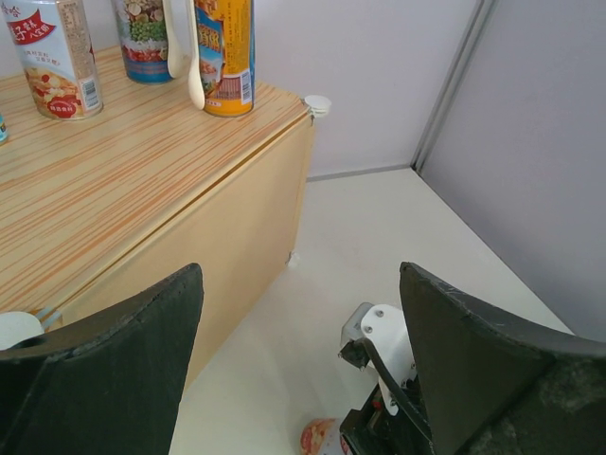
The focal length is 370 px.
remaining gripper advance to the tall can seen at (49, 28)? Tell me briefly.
267 mm along the approach axis.
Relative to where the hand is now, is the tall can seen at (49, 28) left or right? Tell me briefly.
The tall can seen at (49, 28)? left.
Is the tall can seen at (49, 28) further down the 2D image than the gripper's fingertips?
No.
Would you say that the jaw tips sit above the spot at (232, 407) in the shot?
Yes.
